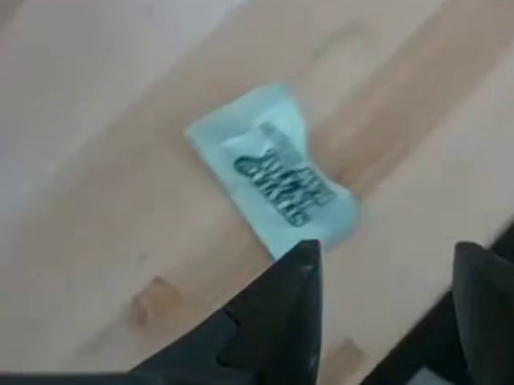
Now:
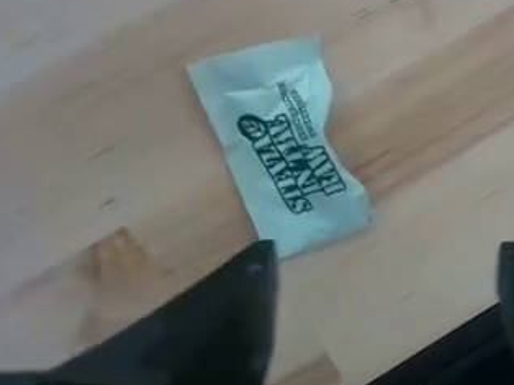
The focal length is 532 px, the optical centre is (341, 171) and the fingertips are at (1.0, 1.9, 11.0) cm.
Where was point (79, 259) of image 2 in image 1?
[125, 312]
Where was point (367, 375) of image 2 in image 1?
[381, 353]
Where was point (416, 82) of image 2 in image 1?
[370, 95]
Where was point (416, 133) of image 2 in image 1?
[380, 137]
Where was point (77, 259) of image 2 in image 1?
[124, 312]
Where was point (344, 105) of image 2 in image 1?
[318, 129]
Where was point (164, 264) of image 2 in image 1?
[196, 299]
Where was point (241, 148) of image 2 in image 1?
[242, 185]
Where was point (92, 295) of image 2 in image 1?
[141, 340]
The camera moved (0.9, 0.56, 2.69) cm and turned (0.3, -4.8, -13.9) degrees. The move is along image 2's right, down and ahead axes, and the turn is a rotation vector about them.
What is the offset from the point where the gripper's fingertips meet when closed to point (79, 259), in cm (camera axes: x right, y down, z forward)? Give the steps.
Match in image 1: (125, 312)
Lens distortion: small
Corrected for the turn = (125, 312) rotated by (-0.3, 4.8, 13.9) degrees = (148, 261)
Parallax in x = 148 − 79 = 69 px
Pixels from centre = 148 − 341 = -193 px
Depth = (focal length × move right − pixels from centre × move ahead) / parallax = (532 × 0.9 − (-193) × 2.69) / 69 = (478.8 − (-519.17)) / 69 = 997.97 / 69 = 14.5 cm
Right of the camera = (x − centre x) × depth / focal length = (79 − 341) × 14.5 / 532 = -7.1 cm
Down from the camera = (y − centre y) × depth / focal length = (259 − 171) × 14.5 / 532 = 2.4 cm
Offset = (right, down, depth) − fingertips = (-7.1, 2.4, 14.5) − (1.0, 1.9, 11.0) = (-8.1, 0.5, 3.5) cm
Between the fingers? no
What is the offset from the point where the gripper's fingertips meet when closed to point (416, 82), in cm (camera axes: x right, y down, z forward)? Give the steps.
Match in image 1: (370, 95)
Lens distortion: small
Corrected for the turn = (370, 95) rotated by (-0.3, 4.8, 13.9) degrees = (432, 112)
Parallax in y = 112 − 82 = 30 px
Pixels from centre = 112 − 171 = -59 px
Depth = (focal length × move down − pixels from centre × move ahead) / parallax = (532 × 0.56 − (-59) × 2.69) / 30 = (297.92 − (-158.71)) / 30 = 456.63 / 30 = 15.2 cm
Right of the camera = (x − centre x) × depth / focal length = (416 − 341) × 15.2 / 532 = 2.1 cm
Down from the camera = (y − centre y) × depth / focal length = (82 − 171) × 15.2 / 532 = -2.5 cm
Offset = (right, down, depth) − fingertips = (2.1, -2.5, 15.2) − (1.0, 1.9, 11.0) = (1.1, -4.4, 4.2) cm
Between the fingers? no
